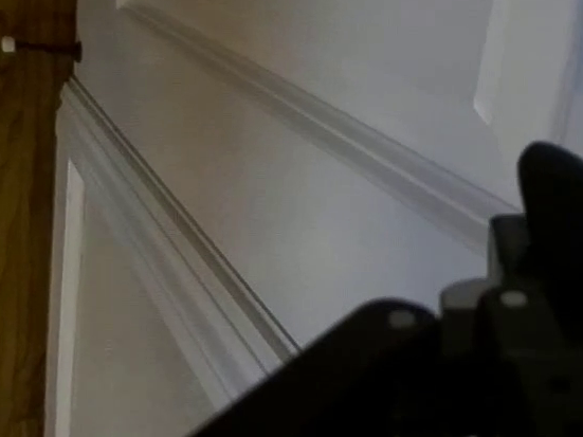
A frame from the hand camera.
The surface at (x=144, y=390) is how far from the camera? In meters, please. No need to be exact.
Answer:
0.80 meters
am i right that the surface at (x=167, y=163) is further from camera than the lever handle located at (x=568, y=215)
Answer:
Yes
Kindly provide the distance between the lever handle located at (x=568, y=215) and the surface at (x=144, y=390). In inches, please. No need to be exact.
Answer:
28 inches
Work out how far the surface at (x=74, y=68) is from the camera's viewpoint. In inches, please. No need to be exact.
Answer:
45 inches
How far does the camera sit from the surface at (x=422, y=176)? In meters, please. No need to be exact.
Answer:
0.31 meters
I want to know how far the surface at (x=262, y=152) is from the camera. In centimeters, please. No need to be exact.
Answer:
47 centimeters
